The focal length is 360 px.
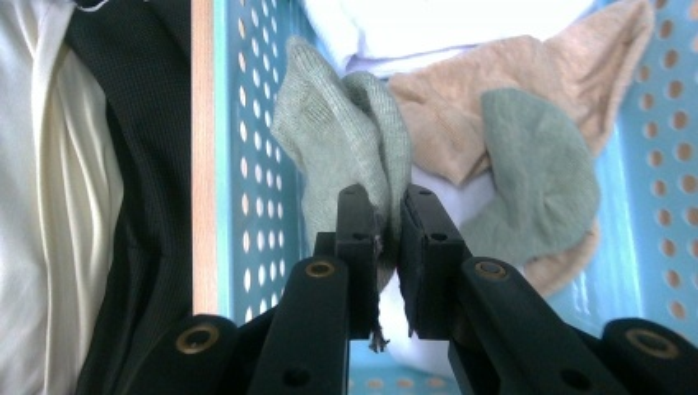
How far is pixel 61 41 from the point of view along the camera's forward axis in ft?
0.773

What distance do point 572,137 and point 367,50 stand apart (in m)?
0.115

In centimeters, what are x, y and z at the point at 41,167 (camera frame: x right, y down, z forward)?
(-18.0, -1.8, 20.9)

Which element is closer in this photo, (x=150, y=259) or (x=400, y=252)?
(x=400, y=252)

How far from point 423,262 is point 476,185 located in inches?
4.71

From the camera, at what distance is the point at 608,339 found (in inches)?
2.25

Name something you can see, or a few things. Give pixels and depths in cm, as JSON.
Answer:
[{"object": "grey-green sock", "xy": [346, 130], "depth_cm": 11.2}, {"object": "blue basket", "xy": [247, 204], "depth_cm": 14.8}]

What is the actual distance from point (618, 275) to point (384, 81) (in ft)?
0.555

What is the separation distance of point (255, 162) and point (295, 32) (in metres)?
0.105

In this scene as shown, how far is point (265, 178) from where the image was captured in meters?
0.171

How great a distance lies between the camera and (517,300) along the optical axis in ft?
0.206

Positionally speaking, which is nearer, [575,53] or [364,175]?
[364,175]

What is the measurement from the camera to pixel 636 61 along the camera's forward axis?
0.179m

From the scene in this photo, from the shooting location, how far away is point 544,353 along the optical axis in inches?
2.02

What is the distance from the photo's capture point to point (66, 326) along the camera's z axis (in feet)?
0.709

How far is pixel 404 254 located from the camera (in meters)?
0.095

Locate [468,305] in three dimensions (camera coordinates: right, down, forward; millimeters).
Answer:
(23, 21, 69)

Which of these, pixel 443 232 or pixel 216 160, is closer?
pixel 443 232
